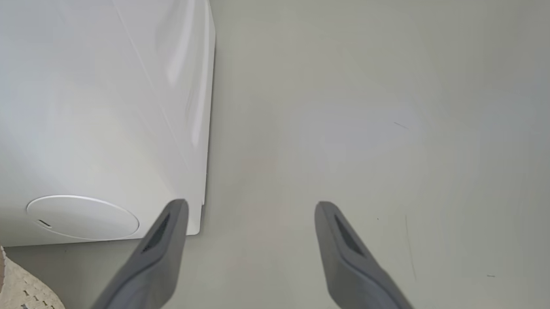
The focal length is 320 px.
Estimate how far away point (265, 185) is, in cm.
38.6
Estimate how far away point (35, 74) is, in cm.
16.4
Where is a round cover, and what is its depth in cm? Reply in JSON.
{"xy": [82, 218], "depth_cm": 30.1}
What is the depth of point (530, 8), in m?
0.511
